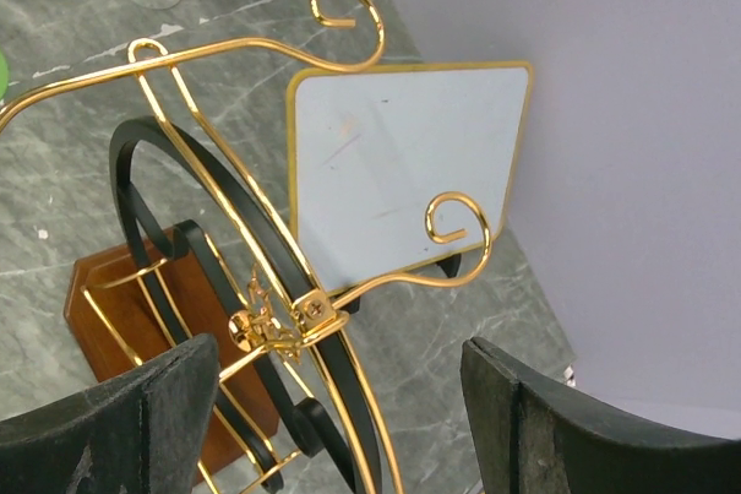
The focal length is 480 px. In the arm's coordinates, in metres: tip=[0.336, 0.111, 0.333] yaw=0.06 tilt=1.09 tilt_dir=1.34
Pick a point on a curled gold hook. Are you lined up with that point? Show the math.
Curled gold hook: pixel (45, 92)
Going straight down, the gripper lands at: (301, 341)
Offset right in the image ≈ -0.092 m
Offset up in the image ≈ 0.090 m
Image right, in the arm's axes = (cos(yaw), sin(yaw)) = (cos(0.06), sin(0.06)) = (0.998, 0.060)
Image up, in the arm's axes = (-sin(yaw), cos(yaw)) = (-0.060, 0.998)
Move = offset right × image right + offset up × image up = -0.092 × (0.998, 0.060) + 0.090 × (-0.060, 0.998) = (-0.097, 0.084) m
New position = tip + move = (0.336, 0.111) + (-0.097, 0.084) = (0.239, 0.195) m
Distance to move = √((-0.097)² + 0.084²) = 0.128 m
Lined up (within 0.02 m)? 0.128 ≥ 0.02, so no
